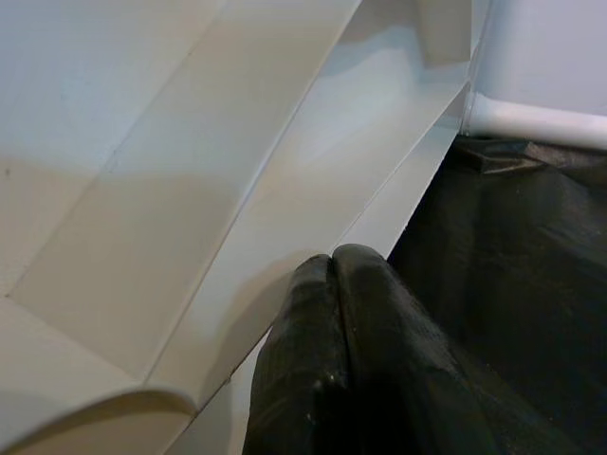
Prompt: how far away is the surface at (396, 309) from the camera in this shot
Reply in plain English.
Response: The distance between the lens and the surface at (396, 309) is 6.5 cm.

Prompt: How far is the surface at (90, 161) from where the picture was taken? Reply in plain English.
Response: The z-distance from the camera to the surface at (90, 161) is 9.8 cm.

Prompt: Guess how far the surface at (324, 263) is from the lens. Reply in plain English.
Response: From the lens, the surface at (324, 263) is about 8.4 cm away.

Prompt: I want to know how far the surface at (106, 173) is from the surface at (235, 140). Reply in plain English.
Response: Measured point to point, the surface at (106, 173) and the surface at (235, 140) are 3.6 cm apart.

